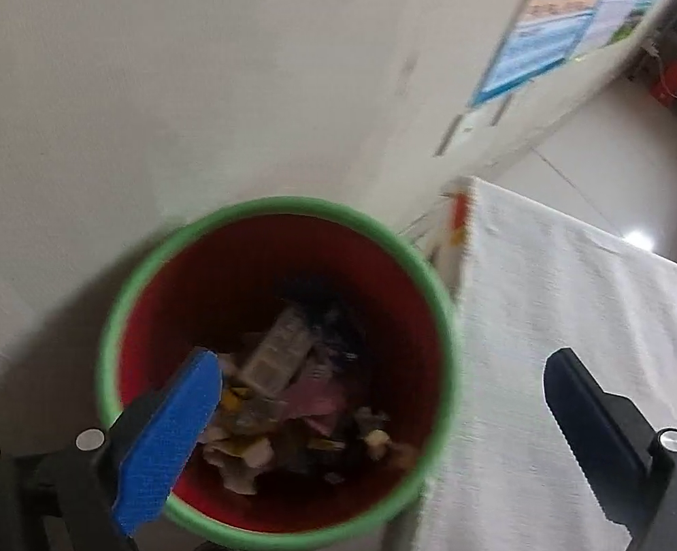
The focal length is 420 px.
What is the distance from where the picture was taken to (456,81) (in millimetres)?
456

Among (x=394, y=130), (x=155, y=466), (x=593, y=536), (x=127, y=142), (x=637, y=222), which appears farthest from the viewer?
(x=637, y=222)

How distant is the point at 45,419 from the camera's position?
358mm

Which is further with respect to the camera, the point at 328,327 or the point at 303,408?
the point at 328,327

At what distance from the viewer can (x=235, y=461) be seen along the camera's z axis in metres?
0.33

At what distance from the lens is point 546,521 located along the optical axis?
25.6 cm

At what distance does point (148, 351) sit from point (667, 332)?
1.714 ft

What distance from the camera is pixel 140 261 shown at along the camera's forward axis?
31.1 cm

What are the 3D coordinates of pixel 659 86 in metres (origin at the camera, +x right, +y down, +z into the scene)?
(1.733, -1.003, 1.604)

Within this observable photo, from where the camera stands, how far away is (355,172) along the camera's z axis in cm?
47.2

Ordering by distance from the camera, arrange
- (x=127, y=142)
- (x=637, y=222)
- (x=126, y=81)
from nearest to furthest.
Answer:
(x=126, y=81) → (x=127, y=142) → (x=637, y=222)

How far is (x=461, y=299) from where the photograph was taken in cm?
33.3

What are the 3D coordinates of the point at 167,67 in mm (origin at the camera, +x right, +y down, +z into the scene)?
(-97, -110, 194)

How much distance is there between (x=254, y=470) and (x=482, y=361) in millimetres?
213

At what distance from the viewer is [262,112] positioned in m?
0.28

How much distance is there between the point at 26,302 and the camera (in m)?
0.24

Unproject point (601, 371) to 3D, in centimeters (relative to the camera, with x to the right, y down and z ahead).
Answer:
(24.1, 9.5, 32.8)

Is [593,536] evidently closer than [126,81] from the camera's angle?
No

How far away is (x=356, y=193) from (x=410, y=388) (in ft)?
0.92

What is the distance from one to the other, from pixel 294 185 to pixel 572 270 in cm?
29.2

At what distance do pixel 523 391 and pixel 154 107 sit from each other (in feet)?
1.09

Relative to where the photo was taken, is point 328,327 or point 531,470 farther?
point 328,327

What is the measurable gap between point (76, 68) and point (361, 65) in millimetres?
229
